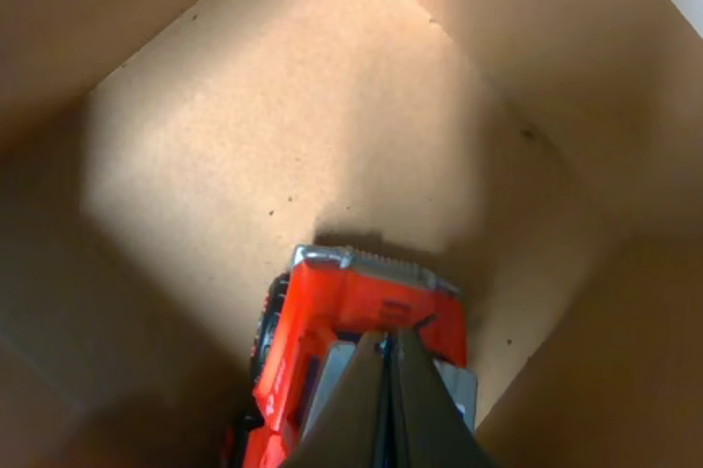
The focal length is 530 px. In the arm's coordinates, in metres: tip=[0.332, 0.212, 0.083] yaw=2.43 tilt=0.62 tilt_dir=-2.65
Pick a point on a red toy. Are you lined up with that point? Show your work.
Red toy: at (349, 292)
Going straight down, the gripper lands at: (344, 336)
Gap right in the picture ≈ 0.001 m
Gap up in the picture ≈ 0.011 m
Picture right, in the arm's axes = (cos(yaw), sin(yaw)) = (cos(2.43), sin(2.43)) = (-0.757, 0.653)
Picture up, in the arm's axes = (-sin(yaw), cos(yaw)) = (-0.653, -0.757)
Move = gap right × picture right + gap up × picture up = 0.001 × (-0.757, 0.653) + 0.011 × (-0.653, -0.757) = (-0.008, -0.008) m
New position = tip + move = (0.332, 0.212) + (-0.008, -0.008) = (0.324, 0.204) m
Length of the move = √((-0.008)² + (-0.008)²) = 0.011 m
Lined up (within 0.02 m)? 0.011 < 0.02, so yes
